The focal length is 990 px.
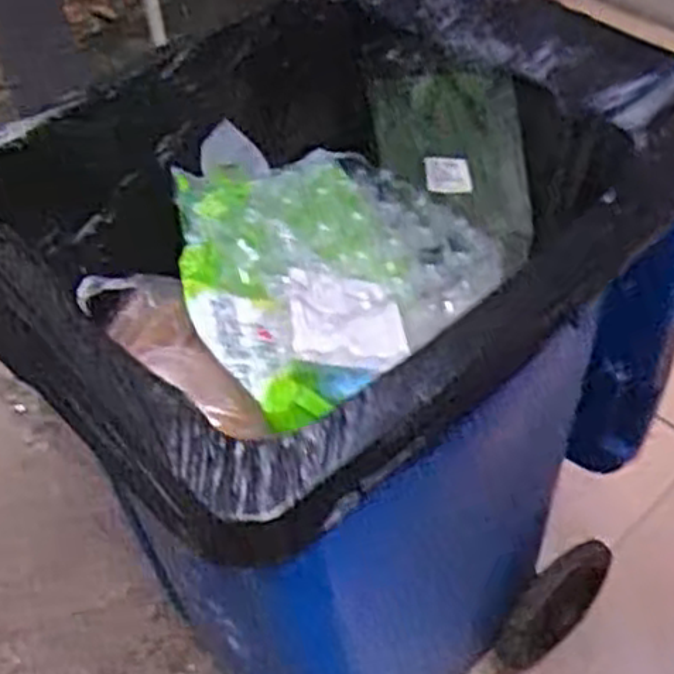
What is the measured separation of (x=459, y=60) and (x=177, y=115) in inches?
10.93

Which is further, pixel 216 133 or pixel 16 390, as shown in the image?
pixel 16 390

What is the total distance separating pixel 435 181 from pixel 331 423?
38.3 cm

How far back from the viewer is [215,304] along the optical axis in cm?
77.0

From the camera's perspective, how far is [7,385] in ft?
4.92

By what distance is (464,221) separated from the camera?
88.2 centimetres

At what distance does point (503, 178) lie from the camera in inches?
34.77

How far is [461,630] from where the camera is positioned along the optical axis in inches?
41.68

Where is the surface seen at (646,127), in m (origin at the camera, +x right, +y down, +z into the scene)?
(0.227, -0.154, 0.741)

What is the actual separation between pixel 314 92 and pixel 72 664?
766mm

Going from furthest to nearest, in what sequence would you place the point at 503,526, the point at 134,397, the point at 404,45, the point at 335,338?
1. the point at 503,526
2. the point at 404,45
3. the point at 335,338
4. the point at 134,397

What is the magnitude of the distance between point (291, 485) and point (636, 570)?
0.76 metres

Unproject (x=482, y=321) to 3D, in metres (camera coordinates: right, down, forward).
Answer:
(0.094, -0.010, 0.642)

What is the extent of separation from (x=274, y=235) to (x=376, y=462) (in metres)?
0.30

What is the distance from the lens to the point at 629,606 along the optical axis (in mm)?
1152

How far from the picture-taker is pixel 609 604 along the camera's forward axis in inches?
45.86

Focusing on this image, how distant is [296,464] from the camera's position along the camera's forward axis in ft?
1.85

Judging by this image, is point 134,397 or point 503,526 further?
point 503,526

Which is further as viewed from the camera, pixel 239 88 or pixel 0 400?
pixel 0 400

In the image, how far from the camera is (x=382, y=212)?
89.2 cm

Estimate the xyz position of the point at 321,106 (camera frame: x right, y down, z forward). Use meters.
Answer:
(-0.015, -0.217, 0.943)

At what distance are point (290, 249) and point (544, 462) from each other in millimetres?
358

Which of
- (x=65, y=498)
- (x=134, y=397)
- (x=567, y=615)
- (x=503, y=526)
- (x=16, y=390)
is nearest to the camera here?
(x=134, y=397)
